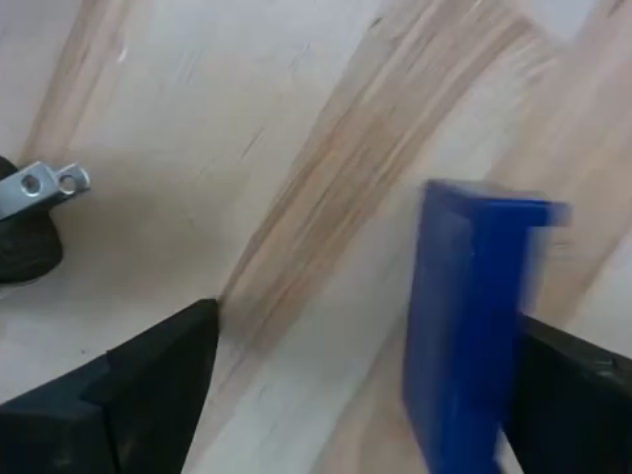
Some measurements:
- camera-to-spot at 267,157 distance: 10.1 cm
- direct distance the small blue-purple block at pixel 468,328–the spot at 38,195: 8.3 cm
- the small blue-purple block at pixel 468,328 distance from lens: 8.2 cm
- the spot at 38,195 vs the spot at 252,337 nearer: the spot at 38,195
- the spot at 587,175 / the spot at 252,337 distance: 9.6 cm
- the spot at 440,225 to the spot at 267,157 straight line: 4.3 cm
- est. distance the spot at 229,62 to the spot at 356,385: 8.9 cm
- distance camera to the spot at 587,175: 11.0 cm
